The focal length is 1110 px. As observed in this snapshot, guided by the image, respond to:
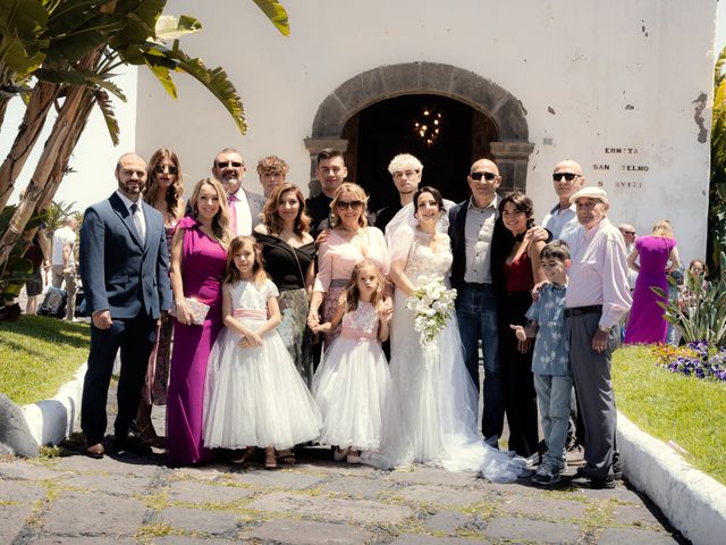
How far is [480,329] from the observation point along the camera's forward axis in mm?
7461

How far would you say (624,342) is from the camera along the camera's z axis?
509 inches

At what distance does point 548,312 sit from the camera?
6.70 meters

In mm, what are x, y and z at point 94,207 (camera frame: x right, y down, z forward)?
(-1630, -396, 6734)

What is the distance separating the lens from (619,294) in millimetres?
6309

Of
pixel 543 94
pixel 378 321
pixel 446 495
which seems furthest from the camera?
pixel 543 94

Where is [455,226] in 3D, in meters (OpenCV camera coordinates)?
(0.63, -0.31, 7.52)

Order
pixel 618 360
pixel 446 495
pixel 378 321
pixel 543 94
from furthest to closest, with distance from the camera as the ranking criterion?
pixel 543 94 → pixel 618 360 → pixel 378 321 → pixel 446 495

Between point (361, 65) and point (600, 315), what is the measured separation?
24.9ft

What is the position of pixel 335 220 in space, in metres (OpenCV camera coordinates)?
(-0.18, -0.34, 7.34)

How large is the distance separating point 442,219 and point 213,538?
128 inches

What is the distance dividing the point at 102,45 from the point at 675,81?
7.73m

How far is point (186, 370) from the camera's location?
677 cm

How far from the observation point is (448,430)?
23.3ft

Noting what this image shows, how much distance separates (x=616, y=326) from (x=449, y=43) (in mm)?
7500

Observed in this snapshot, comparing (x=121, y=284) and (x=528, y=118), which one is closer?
(x=121, y=284)

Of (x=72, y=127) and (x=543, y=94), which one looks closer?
(x=72, y=127)

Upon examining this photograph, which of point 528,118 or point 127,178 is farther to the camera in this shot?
point 528,118

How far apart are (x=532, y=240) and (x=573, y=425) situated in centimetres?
185

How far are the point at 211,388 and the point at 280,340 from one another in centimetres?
53

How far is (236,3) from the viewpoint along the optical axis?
13320 millimetres

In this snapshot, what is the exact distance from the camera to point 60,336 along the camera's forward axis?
37.4 ft

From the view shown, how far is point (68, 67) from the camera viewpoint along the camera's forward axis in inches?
303
